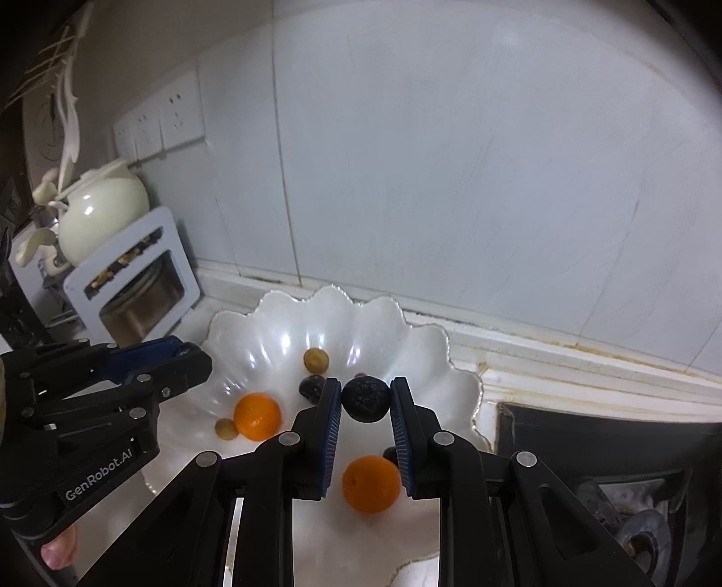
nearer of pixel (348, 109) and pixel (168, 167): pixel (348, 109)
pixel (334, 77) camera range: 0.17 m
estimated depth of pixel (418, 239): 0.25 m
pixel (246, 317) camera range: 0.27 m
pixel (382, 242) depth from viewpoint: 0.26 m
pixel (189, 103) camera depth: 0.20 m
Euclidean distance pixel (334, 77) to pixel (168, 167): 0.27 m
